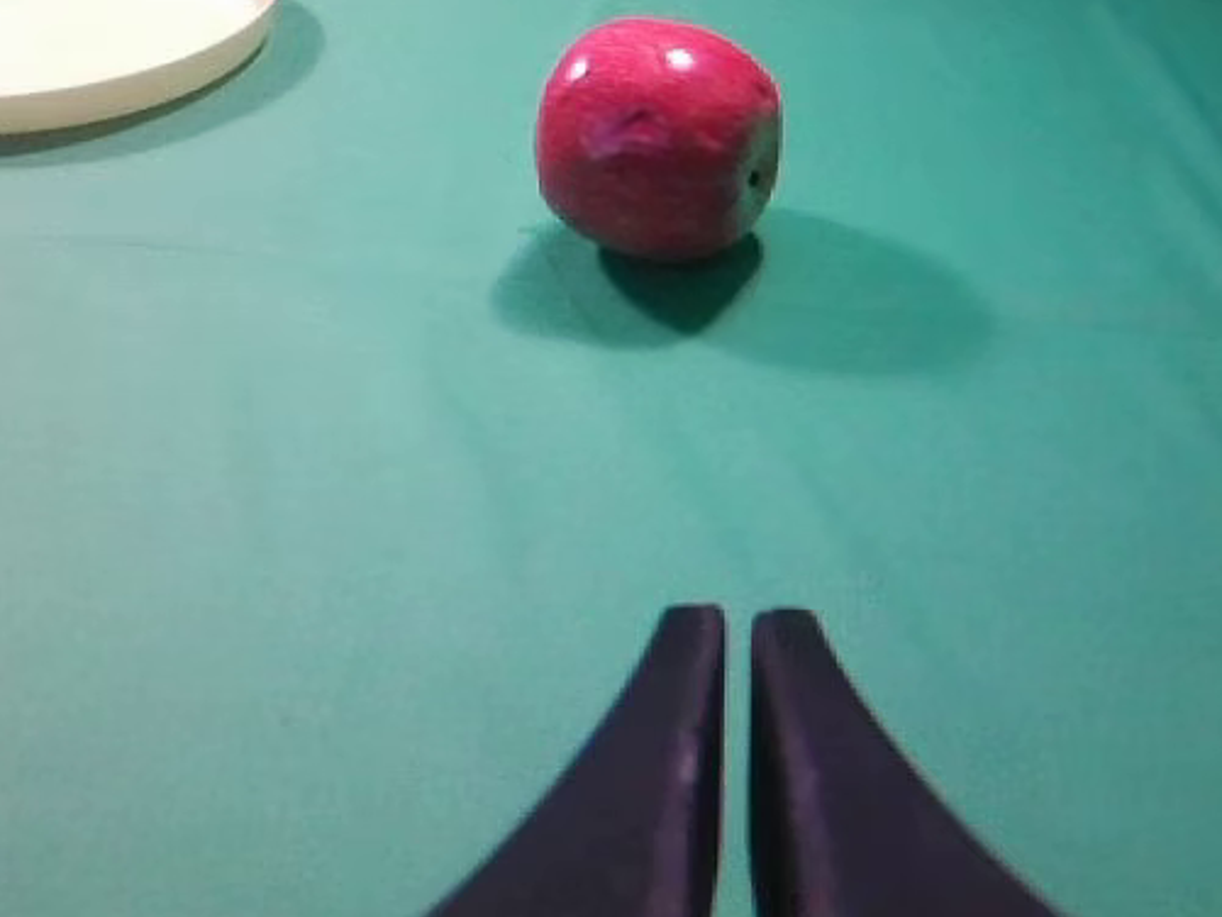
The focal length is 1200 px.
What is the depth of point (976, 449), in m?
0.343
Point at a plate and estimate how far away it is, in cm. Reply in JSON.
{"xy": [98, 20], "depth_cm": 54.9}
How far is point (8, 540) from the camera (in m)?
0.308
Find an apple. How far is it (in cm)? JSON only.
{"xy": [659, 135], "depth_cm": 36.4}
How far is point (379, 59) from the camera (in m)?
0.530
